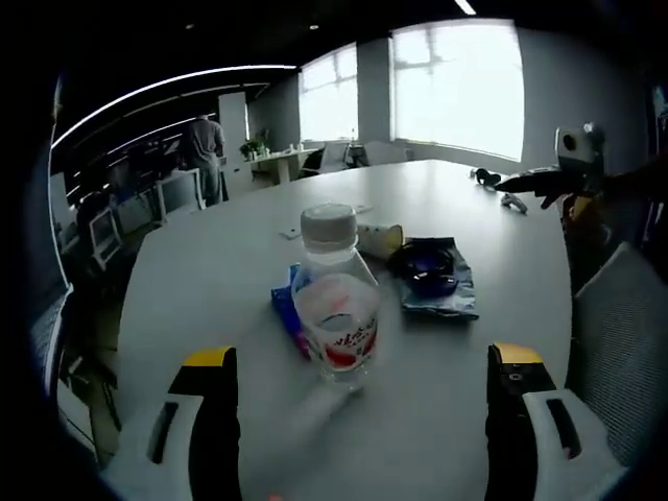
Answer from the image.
sensor-to-white table at (209, 282) distance ... 0.35 m
range to pixel (350, 328) ... 0.14 m
pixel (412, 114) or pixel (310, 72) farther away ... Pixel (310, 72)
camera range gap pixel (533, 236) over pixel (422, 420) ... 0.32 m
pixel (380, 129) depth (from camera) ... 2.76 m
pixel (453, 140) z distance from camera ... 2.15 m
the white table at (209, 282) / pixel (380, 129) distance ... 3.10 m
pixel (310, 72)–pixel (350, 328) distance ... 4.87 m
